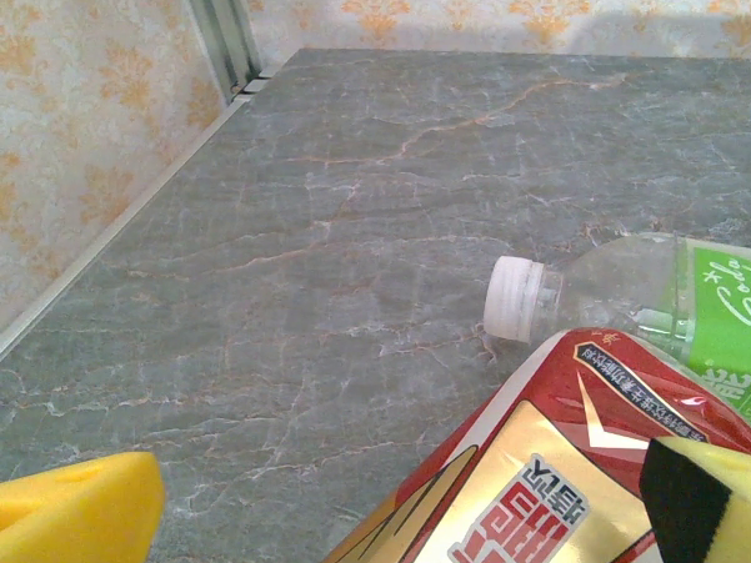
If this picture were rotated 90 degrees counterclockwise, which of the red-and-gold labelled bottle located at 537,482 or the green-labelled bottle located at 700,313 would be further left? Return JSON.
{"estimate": "the green-labelled bottle"}
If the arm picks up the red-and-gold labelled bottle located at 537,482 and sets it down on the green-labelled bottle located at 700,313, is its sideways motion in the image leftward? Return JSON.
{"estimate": "no"}
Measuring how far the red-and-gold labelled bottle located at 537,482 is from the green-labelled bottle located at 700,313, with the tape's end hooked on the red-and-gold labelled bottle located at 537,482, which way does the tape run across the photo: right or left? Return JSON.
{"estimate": "right"}
